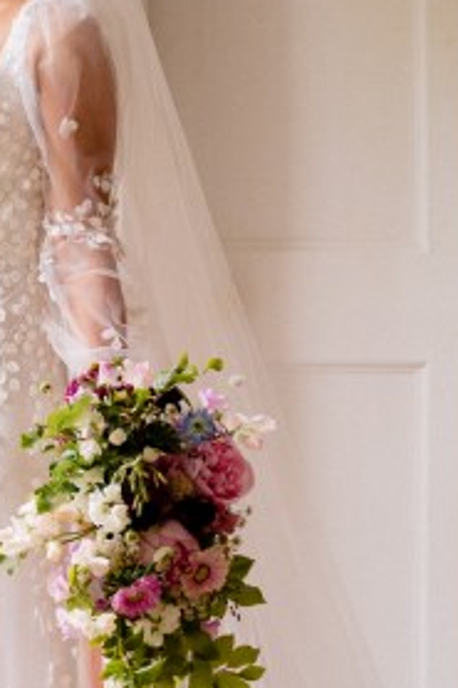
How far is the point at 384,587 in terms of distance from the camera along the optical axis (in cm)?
385

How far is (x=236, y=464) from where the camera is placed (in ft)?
7.80

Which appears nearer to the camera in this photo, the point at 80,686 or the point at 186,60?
the point at 80,686

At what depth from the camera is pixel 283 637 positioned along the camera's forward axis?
9.17ft

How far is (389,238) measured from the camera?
3.84 metres

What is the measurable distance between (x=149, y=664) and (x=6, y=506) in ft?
1.47

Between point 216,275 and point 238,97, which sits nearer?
point 216,275

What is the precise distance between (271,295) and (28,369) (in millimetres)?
1224

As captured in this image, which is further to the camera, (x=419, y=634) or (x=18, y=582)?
(x=419, y=634)

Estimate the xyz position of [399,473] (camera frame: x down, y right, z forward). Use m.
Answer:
(0.27, 0.35, 3.85)

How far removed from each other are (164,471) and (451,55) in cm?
168

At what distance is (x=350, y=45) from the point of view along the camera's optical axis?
3.82 meters

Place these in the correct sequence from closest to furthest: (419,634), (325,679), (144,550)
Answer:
1. (144,550)
2. (325,679)
3. (419,634)

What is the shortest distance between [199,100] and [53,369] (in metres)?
1.28

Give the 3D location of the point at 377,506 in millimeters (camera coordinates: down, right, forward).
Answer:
(336, 308, 3850)

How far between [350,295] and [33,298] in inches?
48.9

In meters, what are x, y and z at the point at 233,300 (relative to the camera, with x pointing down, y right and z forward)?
(-0.07, 0.01, 2.86)

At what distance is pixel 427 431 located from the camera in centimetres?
383

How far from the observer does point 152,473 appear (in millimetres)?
2340

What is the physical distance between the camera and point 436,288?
381 cm

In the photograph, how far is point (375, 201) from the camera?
151 inches

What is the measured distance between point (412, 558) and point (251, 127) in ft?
3.11

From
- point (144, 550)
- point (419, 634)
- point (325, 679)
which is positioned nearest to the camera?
point (144, 550)
